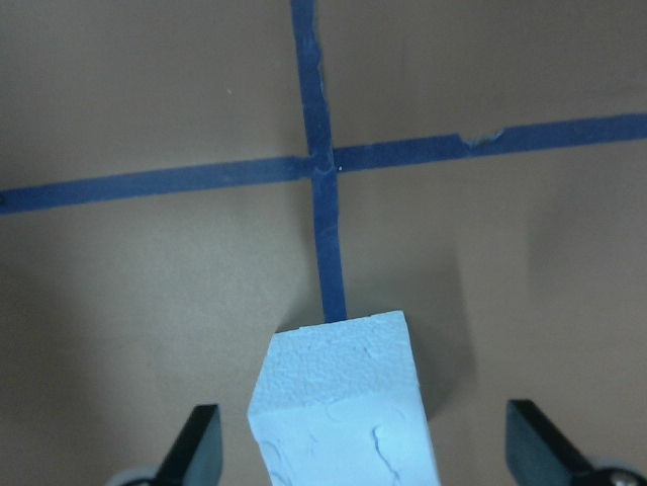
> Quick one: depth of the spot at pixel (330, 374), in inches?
approx. 7.3 inches
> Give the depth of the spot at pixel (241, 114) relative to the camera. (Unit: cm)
approx. 19.9 centimeters
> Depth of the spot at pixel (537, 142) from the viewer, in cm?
approx. 19.6 centimeters
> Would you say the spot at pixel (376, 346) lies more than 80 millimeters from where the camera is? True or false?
true
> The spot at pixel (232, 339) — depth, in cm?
approx. 22.9 centimeters
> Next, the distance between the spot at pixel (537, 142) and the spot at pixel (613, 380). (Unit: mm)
approx. 124 millimeters
